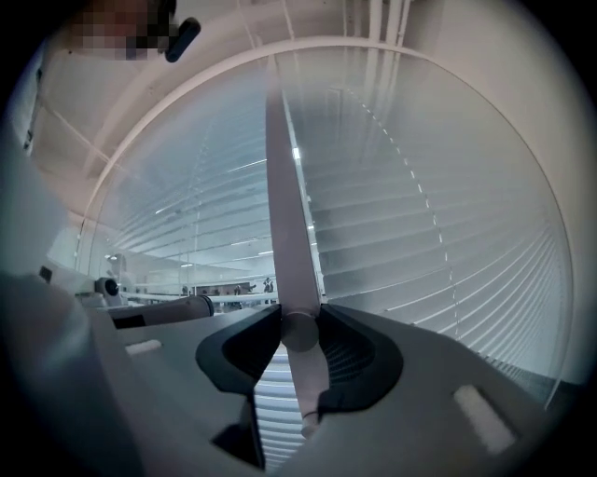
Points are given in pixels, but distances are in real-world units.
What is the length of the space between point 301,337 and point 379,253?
0.401ft

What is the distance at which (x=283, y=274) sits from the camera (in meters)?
0.109

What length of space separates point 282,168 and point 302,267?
0.306 ft

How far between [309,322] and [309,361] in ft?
0.124

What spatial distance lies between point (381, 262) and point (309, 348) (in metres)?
0.119

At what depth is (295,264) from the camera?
111 mm

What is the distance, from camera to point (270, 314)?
84 millimetres

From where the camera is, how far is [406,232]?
152 mm

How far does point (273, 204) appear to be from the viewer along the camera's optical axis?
11.9cm

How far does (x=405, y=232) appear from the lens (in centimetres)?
15.2

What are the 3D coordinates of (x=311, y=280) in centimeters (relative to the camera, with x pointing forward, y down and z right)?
(10.8, 3.6, 0.9)

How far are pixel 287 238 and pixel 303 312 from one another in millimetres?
60

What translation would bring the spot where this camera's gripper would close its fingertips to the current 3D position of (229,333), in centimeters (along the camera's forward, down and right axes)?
(-5.1, -0.6, -2.6)

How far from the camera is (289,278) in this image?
4.30 inches

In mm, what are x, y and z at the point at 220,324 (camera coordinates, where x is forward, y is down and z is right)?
(60, 46, -41)

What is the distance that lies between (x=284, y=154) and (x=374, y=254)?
14.8cm

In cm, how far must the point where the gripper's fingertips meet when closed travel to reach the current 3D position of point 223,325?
5.7

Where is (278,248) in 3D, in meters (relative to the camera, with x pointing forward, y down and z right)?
(0.113, 0.010, -0.017)

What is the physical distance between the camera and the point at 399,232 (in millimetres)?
153

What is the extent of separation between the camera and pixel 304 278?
0.357 feet
